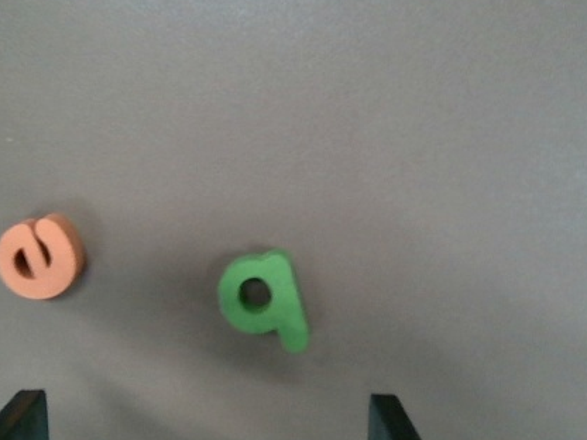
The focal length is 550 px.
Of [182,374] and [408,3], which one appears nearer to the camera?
[408,3]

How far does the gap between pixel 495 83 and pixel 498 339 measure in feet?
0.265

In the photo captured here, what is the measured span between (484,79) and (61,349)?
15.9 cm

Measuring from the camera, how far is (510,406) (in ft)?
0.615

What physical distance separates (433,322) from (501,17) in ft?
0.312

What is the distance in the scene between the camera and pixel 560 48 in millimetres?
165

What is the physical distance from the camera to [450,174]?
17.1 centimetres

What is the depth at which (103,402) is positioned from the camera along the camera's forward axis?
18.2 centimetres

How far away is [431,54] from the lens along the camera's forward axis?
16.4 centimetres

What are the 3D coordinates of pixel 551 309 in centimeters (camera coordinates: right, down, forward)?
(8.2, 2.9, 18.1)

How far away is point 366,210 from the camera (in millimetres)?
172

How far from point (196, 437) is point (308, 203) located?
8.9cm

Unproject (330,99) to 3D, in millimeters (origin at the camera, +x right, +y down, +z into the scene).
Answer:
(11, -36, 165)

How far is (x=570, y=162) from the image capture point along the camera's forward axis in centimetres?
17.2

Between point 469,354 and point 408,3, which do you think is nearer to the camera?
point 408,3

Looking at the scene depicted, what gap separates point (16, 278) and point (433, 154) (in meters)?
0.135

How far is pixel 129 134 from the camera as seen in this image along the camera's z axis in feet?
0.540

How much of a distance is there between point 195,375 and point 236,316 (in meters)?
0.029

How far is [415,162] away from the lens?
0.558 ft

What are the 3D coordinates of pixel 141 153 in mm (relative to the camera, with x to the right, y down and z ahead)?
(-47, -21, 166)
